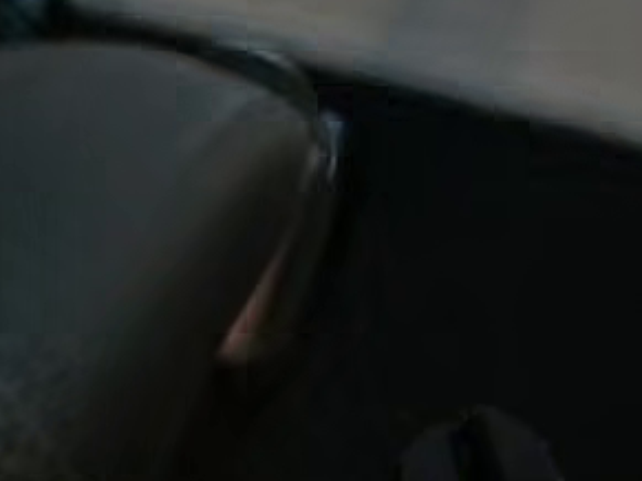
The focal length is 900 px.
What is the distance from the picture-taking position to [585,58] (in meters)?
0.552

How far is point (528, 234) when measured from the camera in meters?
0.577

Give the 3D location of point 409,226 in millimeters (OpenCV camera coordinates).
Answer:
(58, -9, 584)

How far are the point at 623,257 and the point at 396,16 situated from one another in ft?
0.693

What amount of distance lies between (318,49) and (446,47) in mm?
80

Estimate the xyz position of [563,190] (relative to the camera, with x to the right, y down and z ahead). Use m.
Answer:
(0.156, -0.032, 0.570)

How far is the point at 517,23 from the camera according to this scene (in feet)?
1.818

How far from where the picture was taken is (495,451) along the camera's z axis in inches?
3.43

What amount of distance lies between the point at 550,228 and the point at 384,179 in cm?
11.2

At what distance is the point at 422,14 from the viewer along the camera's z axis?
560 millimetres

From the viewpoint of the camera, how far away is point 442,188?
57.9 centimetres

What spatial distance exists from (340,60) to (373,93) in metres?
0.030

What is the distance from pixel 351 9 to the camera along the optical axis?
0.564 metres

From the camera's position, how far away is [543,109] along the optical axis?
557mm

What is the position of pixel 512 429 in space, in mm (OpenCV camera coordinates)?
(20, 20, 92)

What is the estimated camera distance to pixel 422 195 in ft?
1.905
